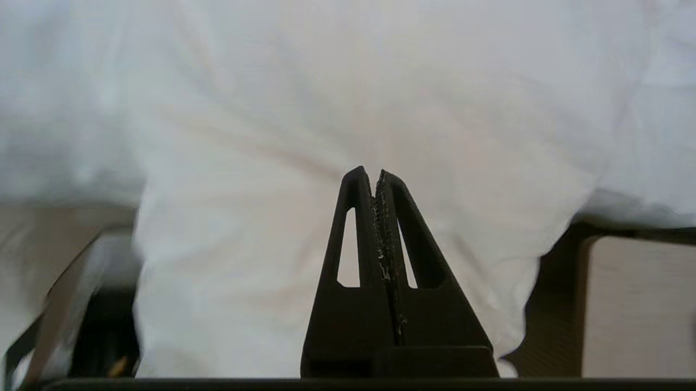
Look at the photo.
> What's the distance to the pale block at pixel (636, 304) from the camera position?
Roughly 37.4 cm from the viewpoint.
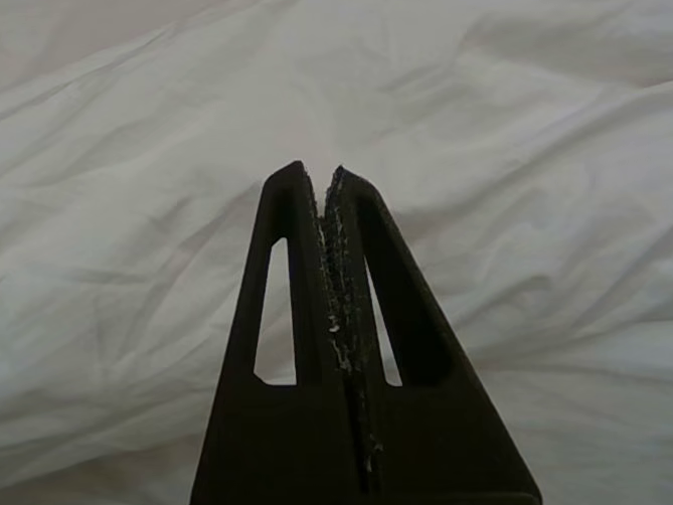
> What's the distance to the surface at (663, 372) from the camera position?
Roughly 38.3 cm from the viewpoint.
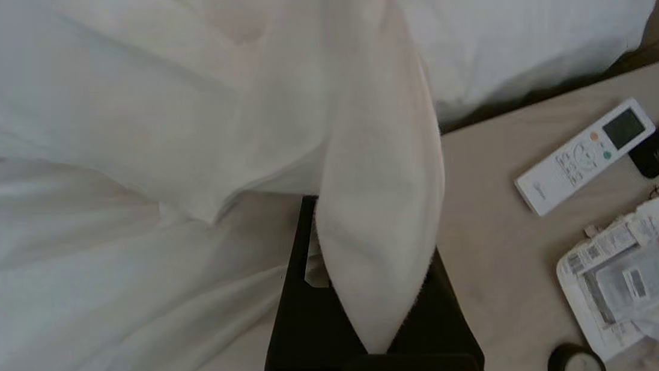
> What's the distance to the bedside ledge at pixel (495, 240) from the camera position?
Roughly 45.6 cm from the viewpoint.
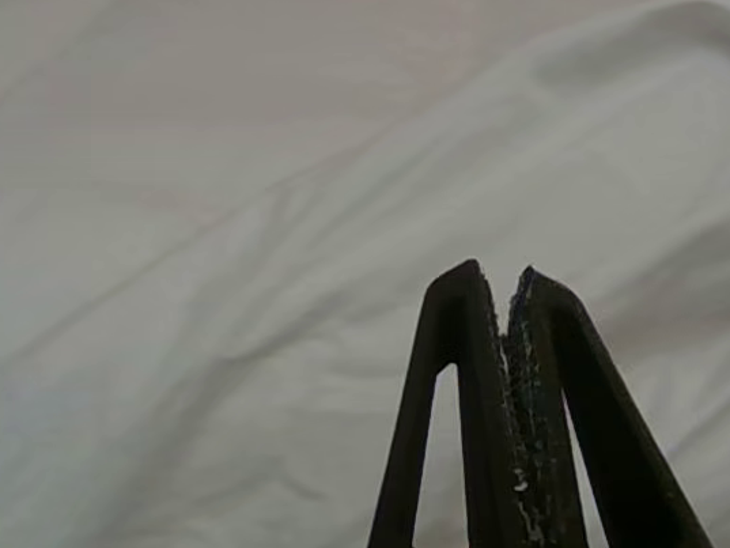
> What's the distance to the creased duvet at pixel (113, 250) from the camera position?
Roughly 43.5 cm from the viewpoint.
